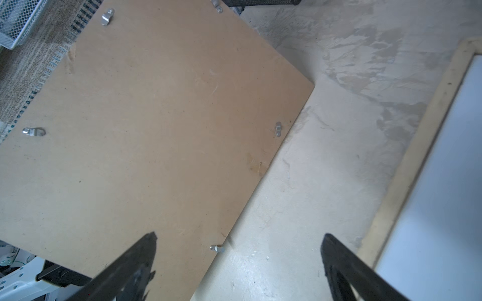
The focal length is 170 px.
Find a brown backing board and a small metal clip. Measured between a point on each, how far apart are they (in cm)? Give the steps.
Brown backing board: at (169, 93), depth ≈ 23.0 cm
Small metal clip: at (278, 123), depth ≈ 28.2 cm
Gap across the image ≈ 16.4 cm
Depth gap = 28.2 - 23.0 = 5.2 cm
Distance = √(gap across the image² + depth gap²) = √(16.4² + 5.2²) = 17.2 cm
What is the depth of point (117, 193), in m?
0.223
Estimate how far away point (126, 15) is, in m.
0.209
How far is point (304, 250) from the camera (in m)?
0.212
